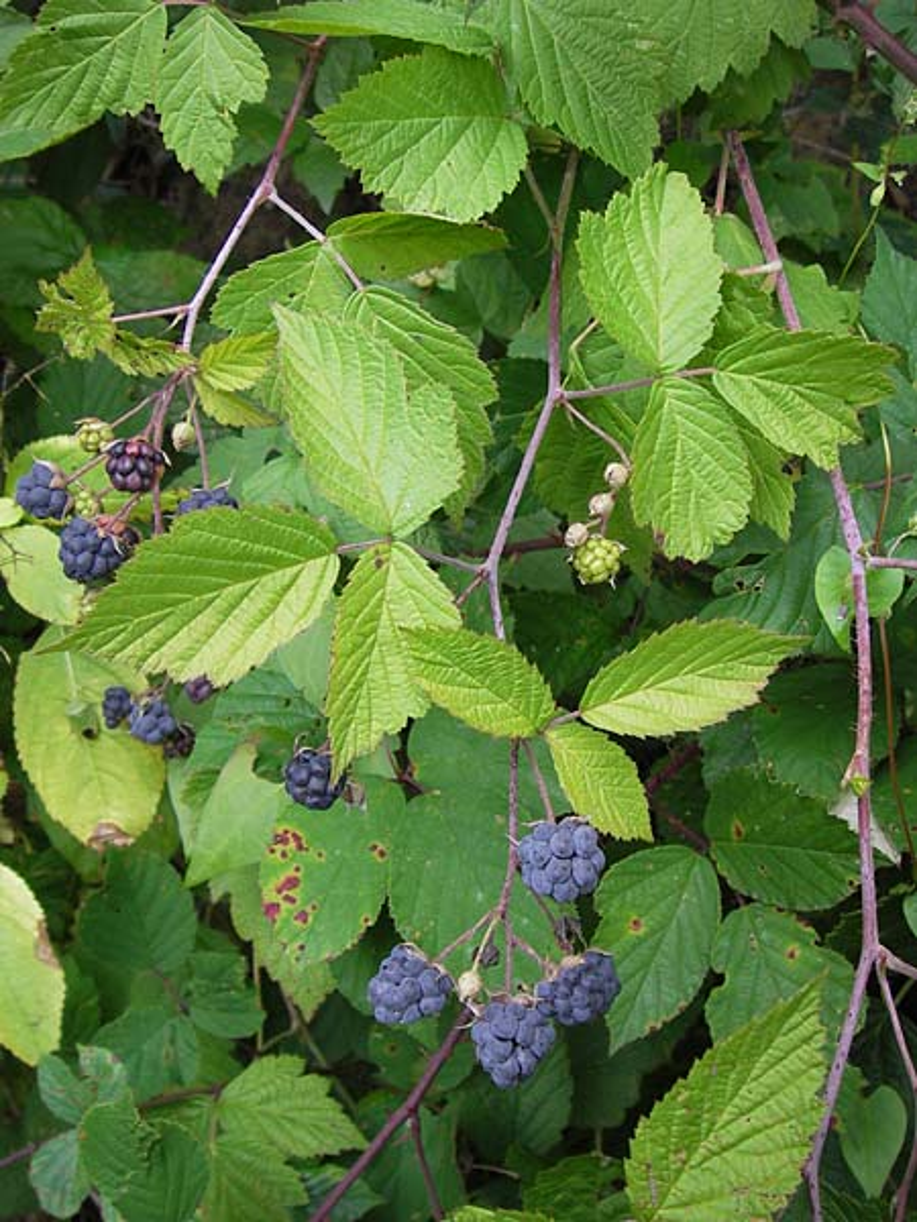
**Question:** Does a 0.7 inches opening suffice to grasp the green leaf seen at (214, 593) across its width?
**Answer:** no

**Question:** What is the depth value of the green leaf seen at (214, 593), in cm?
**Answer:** Estimated at 38.9 centimetres.

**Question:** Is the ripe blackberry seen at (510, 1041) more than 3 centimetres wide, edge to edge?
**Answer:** no

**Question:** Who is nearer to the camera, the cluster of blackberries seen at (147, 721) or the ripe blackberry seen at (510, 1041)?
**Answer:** That would be the ripe blackberry.

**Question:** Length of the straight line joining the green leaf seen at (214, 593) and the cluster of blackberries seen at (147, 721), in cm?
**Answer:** Somewhere around 10.5 centimetres.

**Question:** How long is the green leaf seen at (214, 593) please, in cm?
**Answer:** Approximately 5.7 centimetres.

